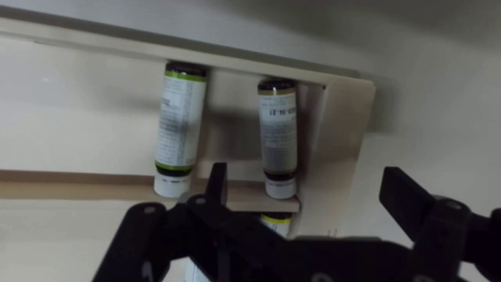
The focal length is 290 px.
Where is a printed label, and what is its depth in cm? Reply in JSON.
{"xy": [183, 96], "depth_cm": 16.4}
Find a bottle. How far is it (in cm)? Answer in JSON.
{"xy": [185, 78], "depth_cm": 16.0}
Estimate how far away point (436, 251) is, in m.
0.082
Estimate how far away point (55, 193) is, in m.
0.162
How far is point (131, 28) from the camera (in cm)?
16.2
